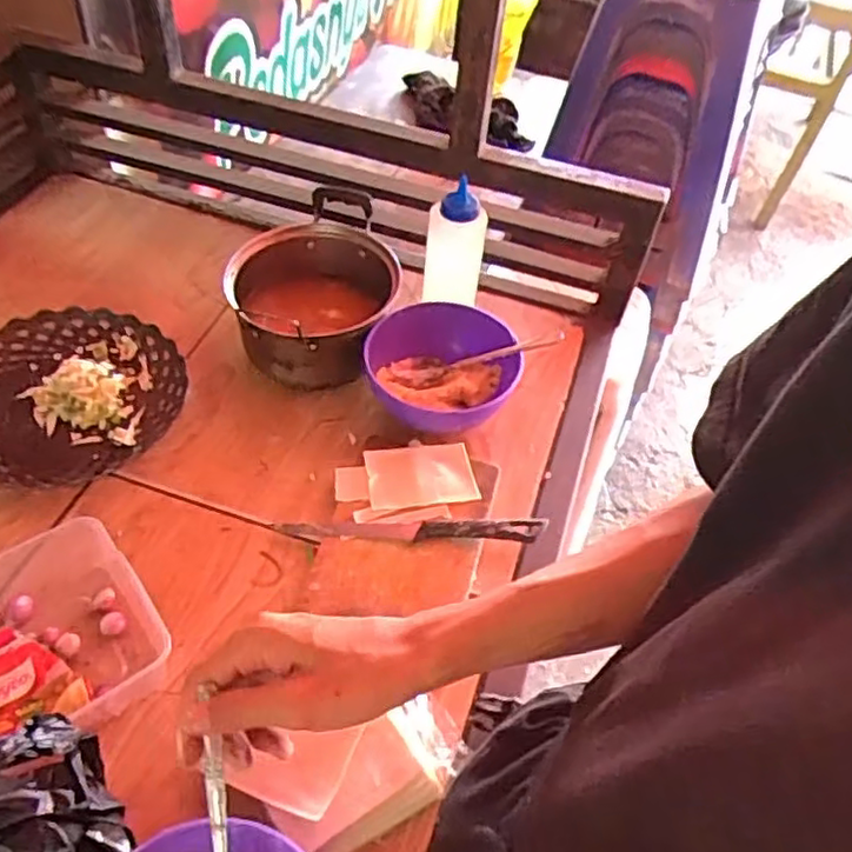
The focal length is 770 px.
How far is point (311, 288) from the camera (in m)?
0.764
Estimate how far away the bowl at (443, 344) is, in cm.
76.5
